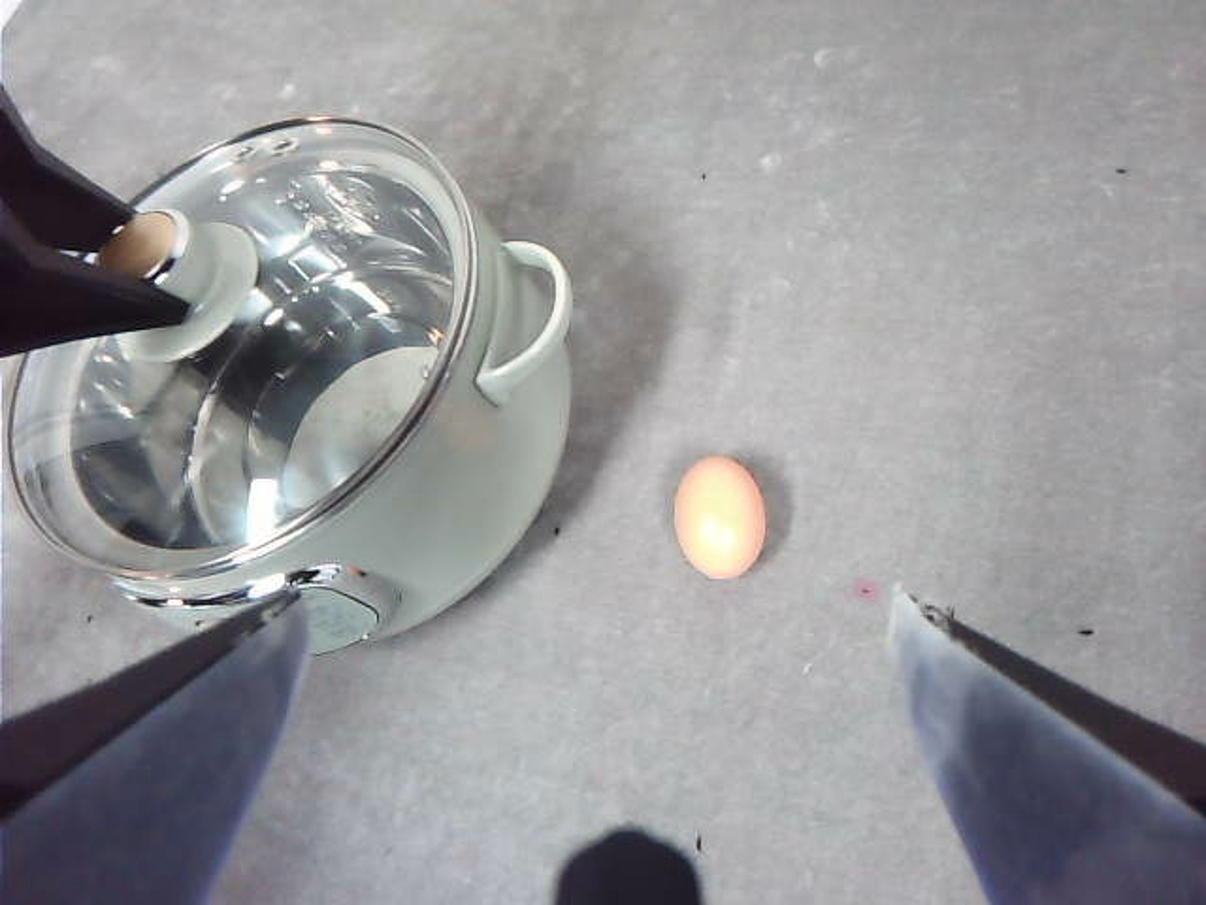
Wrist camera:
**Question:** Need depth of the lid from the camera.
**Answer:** about 0.444 m

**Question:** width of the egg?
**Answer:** about 0.041 m

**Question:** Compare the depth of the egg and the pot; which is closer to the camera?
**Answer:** the egg

